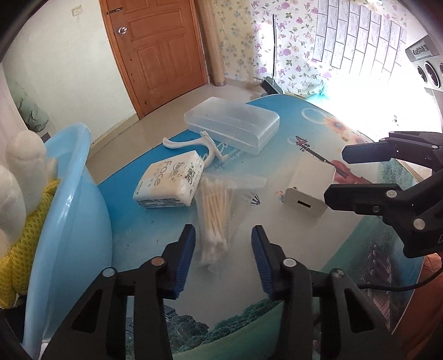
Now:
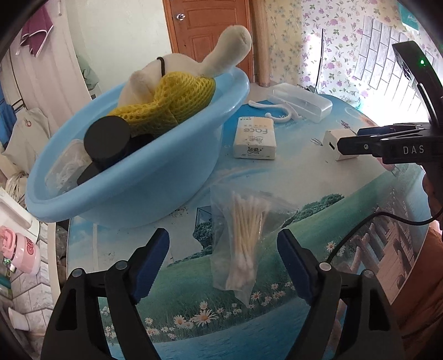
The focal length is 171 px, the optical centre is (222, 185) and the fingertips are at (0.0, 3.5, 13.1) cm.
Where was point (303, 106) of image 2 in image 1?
[232, 134]
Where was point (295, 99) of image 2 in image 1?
[222, 126]
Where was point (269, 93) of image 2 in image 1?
[188, 120]
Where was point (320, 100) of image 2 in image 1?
[259, 116]
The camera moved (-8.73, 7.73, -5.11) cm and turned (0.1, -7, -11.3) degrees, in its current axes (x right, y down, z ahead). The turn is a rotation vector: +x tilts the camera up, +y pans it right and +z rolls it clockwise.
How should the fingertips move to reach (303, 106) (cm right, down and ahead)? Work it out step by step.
Same point in image 1: (232, 134)
Lens distortion: too large to triangulate
Depth by eye ≈ 23.3 cm
Right of the camera ≈ 13.2 cm
Down from the camera ≈ -13.0 cm
Offset = (right, down, depth) - fingertips = (13.2, -13.0, 23.3) - (0.0, 3.5, 13.1) = (13.2, -16.5, 10.2) cm
Between the fingers? no
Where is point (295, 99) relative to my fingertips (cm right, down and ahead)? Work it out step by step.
Same point in image 1: (222, 126)
Lens distortion: too large to triangulate
Depth by eye ≈ 24.0 cm
Right of the camera ≈ 12.3 cm
Down from the camera ≈ -14.4 cm
Offset = (right, down, depth) - fingertips = (12.3, -14.4, 24.0) - (0.0, 3.5, 13.1) = (12.3, -17.9, 10.9) cm
Between the fingers? no
